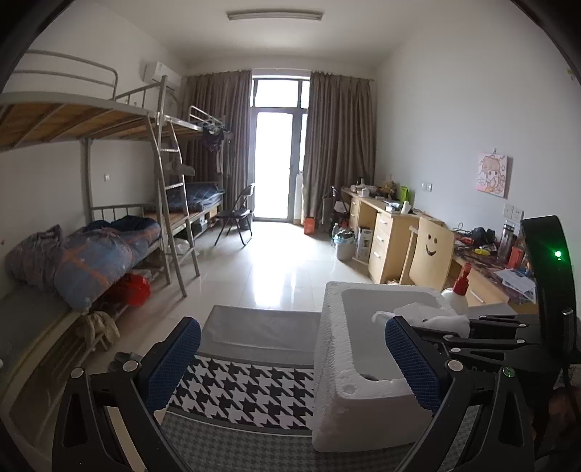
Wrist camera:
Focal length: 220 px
How far does the camera sit from the houndstooth cloth at x=247, y=389 (m)? Just the number.
0.290

How much distance separates the camera from the red pump at x=457, y=294 (m)? Just the number.
0.294

Is the point at x=163, y=256 or is the point at x=195, y=162 the farther one from the camera?
point at x=195, y=162

How far away from the viewer does the point at x=331, y=416 sit (m)? Just the number.
0.152

From the viewpoint of this shot, is the point at x=344, y=392 under 0.3 m away?
yep

